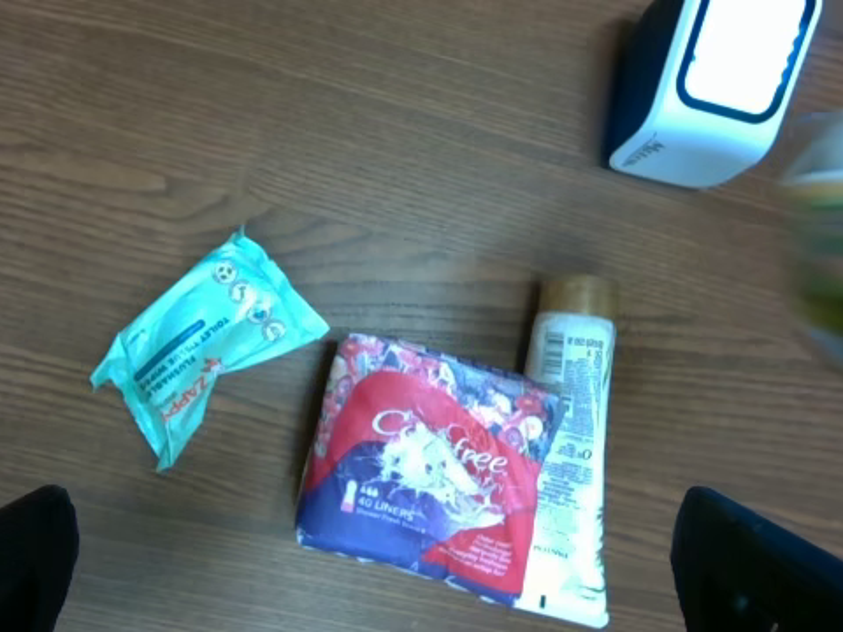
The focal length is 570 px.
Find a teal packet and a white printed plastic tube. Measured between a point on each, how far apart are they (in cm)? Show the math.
Teal packet: pixel (230, 318), depth ≈ 32.9 cm
White printed plastic tube: pixel (575, 327), depth ≈ 34.0 cm
Difference across the image ≈ 20.3 cm
Depth difference = 34.0 - 32.9 = 1.1 cm
Straight-line distance = √(difference across the image² + depth difference²) = √(20.3² + 1.1²) = 20.3 cm
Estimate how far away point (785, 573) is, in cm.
6.8
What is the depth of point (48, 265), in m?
0.343
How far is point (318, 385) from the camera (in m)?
0.362
